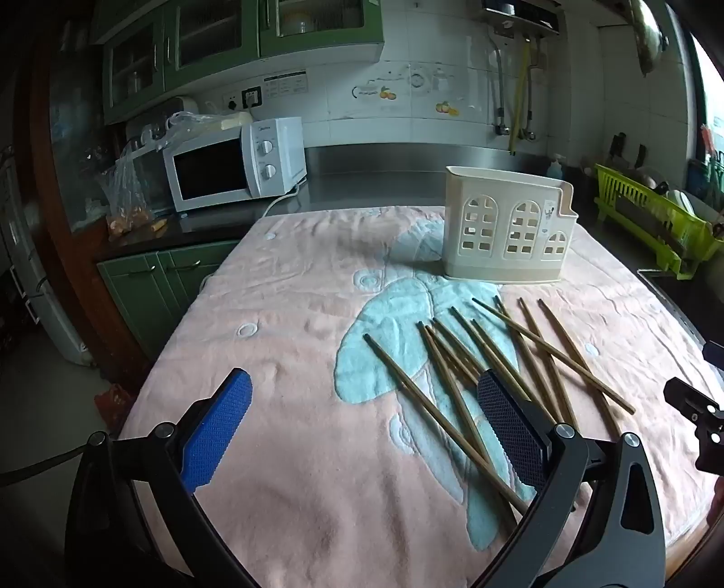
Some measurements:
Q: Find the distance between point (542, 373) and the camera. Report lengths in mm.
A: 229 mm.
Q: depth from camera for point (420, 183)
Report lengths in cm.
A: 87.4 cm.
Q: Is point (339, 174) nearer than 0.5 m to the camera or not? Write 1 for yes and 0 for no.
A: 0
